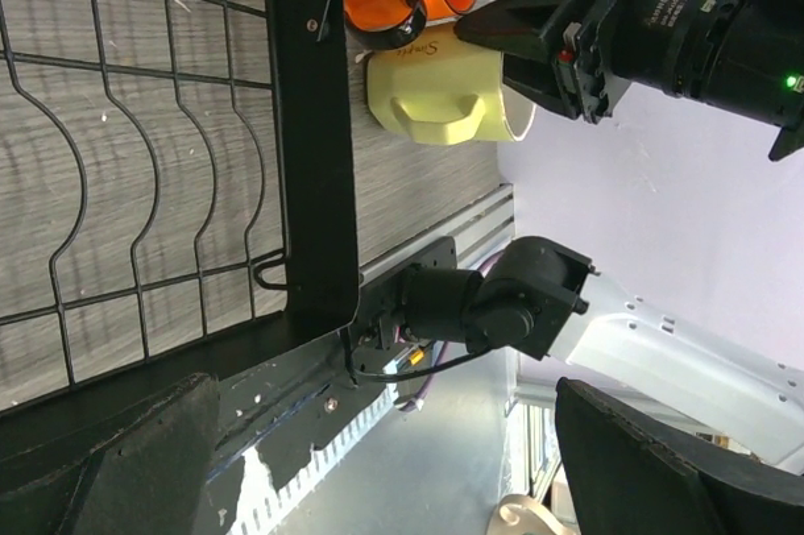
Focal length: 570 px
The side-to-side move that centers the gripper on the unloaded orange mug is 0.3 centimeters left.
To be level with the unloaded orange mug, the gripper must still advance 26.7 centimeters.
